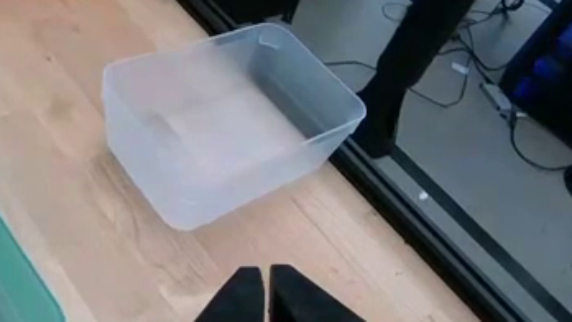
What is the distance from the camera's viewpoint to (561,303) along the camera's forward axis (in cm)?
172.1

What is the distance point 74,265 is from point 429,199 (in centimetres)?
161.4

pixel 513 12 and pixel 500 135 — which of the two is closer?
pixel 500 135

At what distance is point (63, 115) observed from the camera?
0.415 meters

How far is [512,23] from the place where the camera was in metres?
2.909

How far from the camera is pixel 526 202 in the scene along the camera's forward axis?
1990 mm

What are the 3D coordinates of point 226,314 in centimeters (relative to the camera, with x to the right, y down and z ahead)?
(-0.9, 2.3, 7.8)

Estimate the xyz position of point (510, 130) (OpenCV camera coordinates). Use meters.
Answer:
(0.877, -0.116, 2.256)

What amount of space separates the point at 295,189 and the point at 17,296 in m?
0.233

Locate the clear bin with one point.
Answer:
(234, 124)

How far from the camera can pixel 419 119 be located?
2110 mm

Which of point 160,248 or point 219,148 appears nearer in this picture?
point 160,248

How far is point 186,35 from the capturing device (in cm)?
53.7

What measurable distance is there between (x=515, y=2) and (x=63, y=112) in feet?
9.917

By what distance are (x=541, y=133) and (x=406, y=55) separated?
0.970m

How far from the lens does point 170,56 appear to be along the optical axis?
1.368 ft

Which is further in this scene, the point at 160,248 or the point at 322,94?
the point at 322,94

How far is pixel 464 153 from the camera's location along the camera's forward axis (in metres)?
2.057
